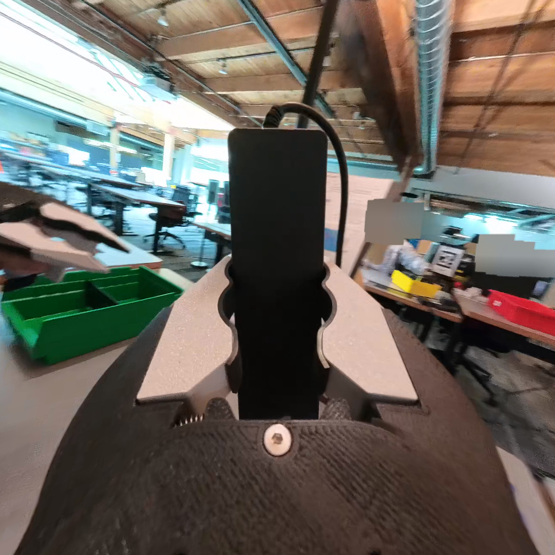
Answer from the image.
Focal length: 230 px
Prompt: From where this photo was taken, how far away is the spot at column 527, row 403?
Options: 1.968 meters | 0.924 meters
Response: 1.968 meters

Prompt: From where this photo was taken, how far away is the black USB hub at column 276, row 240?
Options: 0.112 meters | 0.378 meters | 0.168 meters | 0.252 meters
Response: 0.112 meters

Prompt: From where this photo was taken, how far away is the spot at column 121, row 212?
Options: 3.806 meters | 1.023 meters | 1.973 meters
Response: 3.806 meters

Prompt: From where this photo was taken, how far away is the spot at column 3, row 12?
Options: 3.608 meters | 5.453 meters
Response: 3.608 meters

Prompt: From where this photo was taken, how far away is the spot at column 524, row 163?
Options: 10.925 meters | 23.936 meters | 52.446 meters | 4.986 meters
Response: 4.986 meters

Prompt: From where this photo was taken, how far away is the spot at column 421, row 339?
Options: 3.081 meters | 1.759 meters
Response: 1.759 meters

